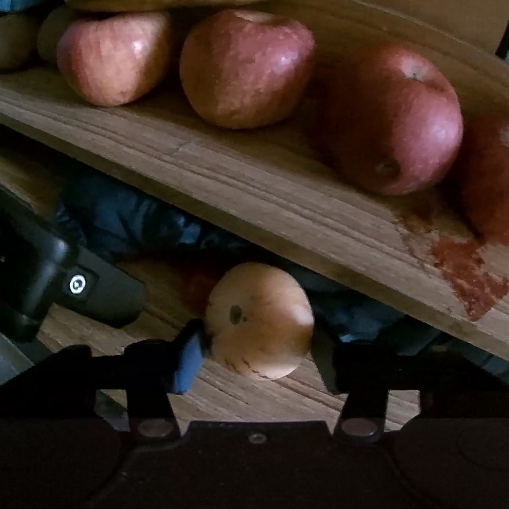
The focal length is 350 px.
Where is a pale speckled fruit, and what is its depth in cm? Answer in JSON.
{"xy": [257, 314], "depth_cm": 12.5}
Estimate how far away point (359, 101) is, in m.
0.121
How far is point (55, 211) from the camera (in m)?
0.201
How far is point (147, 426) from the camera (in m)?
0.055
